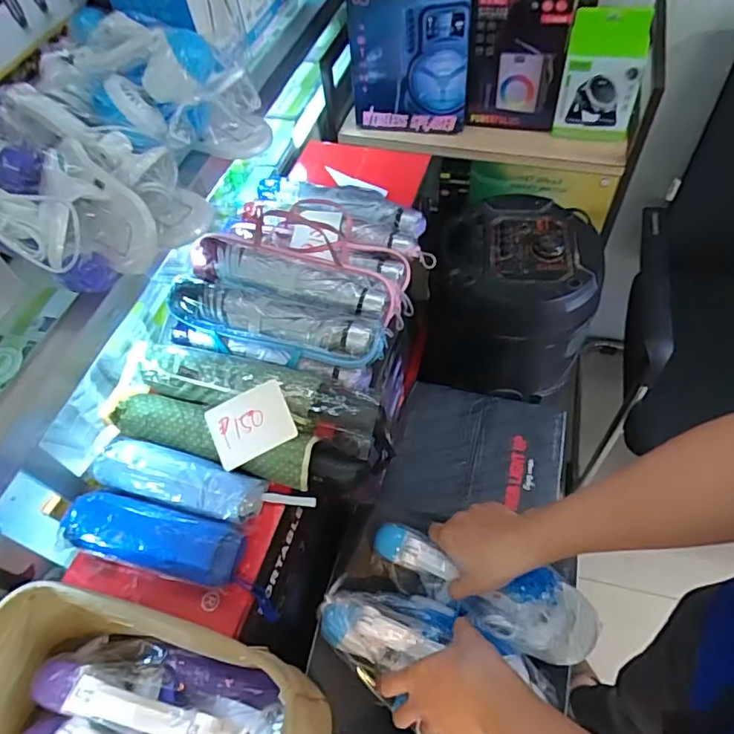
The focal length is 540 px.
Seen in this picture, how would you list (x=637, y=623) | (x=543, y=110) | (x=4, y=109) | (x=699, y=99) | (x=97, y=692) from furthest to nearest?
1. (x=637, y=623)
2. (x=699, y=99)
3. (x=543, y=110)
4. (x=4, y=109)
5. (x=97, y=692)

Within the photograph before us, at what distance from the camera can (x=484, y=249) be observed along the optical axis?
870 millimetres

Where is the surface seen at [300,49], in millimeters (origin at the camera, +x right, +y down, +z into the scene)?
(-147, -703, 1203)

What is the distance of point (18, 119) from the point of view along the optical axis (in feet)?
1.848

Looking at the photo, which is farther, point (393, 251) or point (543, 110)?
point (543, 110)

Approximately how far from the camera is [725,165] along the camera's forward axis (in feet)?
3.390

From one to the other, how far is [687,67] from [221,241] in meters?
0.909

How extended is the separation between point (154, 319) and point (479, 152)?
1.964ft

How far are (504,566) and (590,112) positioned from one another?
0.717 m

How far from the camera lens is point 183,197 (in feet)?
1.974

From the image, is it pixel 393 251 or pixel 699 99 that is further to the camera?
pixel 699 99

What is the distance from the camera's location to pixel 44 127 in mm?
554

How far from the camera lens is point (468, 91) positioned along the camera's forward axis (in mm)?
883

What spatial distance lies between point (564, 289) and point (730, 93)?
51.6 centimetres

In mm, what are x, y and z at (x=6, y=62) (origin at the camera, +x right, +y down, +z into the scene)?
(-431, -364, 649)

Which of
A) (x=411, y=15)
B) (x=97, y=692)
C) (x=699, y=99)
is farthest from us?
(x=699, y=99)

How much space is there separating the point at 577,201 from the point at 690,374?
42.9cm

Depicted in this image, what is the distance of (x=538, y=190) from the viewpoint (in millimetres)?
1180

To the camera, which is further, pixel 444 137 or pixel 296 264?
pixel 444 137

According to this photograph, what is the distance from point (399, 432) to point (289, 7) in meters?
0.850

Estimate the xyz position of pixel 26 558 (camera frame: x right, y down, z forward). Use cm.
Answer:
(-33.2, 18.7, 53.0)

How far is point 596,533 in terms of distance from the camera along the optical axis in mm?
474

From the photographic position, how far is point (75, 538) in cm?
52.7
